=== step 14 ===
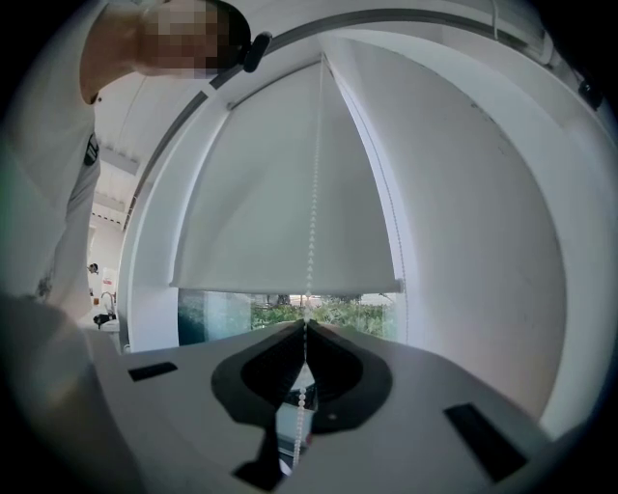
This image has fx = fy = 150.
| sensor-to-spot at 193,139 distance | 550 mm |
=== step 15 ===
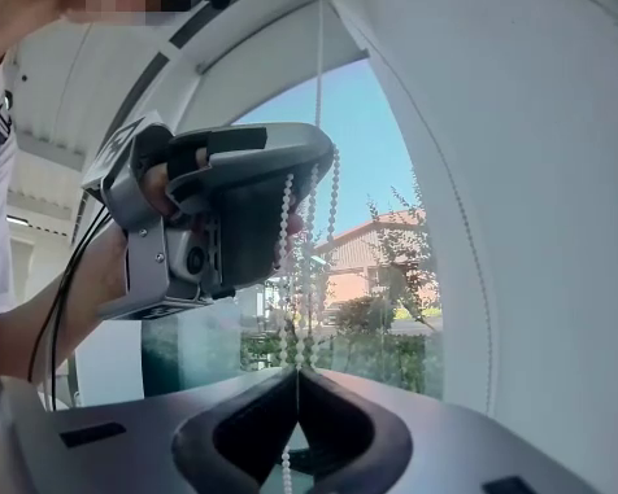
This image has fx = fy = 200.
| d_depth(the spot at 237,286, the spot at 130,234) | 49 mm |
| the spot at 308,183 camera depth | 138 mm |
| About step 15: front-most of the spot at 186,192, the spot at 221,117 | the spot at 186,192 |
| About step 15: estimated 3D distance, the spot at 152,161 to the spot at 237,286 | 110 mm |
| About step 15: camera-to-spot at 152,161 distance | 109 mm |
